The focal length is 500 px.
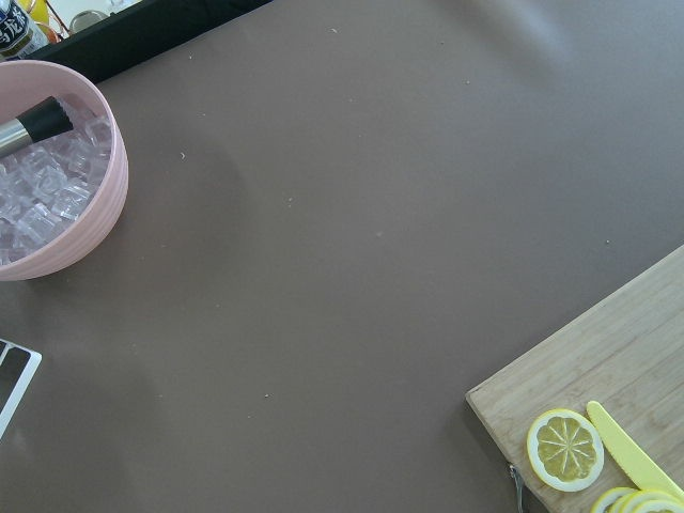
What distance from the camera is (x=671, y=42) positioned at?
529 millimetres

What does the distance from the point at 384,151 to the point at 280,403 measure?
260mm

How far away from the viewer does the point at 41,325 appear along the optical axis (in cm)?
45.1

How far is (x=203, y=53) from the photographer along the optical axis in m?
0.55

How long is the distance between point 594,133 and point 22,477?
1.988 feet

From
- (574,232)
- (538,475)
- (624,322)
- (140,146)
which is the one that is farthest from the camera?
(140,146)

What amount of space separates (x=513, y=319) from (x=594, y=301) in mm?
74

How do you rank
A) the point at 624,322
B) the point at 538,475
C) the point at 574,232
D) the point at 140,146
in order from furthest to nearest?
the point at 140,146
the point at 574,232
the point at 624,322
the point at 538,475

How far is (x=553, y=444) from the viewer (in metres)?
0.38

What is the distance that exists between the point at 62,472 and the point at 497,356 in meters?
0.38

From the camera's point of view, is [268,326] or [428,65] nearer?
[268,326]

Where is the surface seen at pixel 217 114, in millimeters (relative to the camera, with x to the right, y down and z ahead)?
(-131, -151, 519)

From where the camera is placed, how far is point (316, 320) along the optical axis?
44.2cm

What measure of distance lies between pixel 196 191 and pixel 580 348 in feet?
1.24

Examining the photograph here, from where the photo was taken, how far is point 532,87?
0.52 m

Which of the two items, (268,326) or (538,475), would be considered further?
(268,326)

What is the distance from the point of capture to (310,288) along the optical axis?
45.3 centimetres

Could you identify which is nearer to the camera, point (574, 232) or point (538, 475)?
point (538, 475)

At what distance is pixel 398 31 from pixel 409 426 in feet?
1.35

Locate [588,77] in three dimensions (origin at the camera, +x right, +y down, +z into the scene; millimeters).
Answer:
(256, -190, 518)

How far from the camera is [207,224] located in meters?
0.48

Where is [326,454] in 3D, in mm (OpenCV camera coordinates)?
(-13, 159, 404)

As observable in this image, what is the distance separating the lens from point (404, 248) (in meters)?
0.46
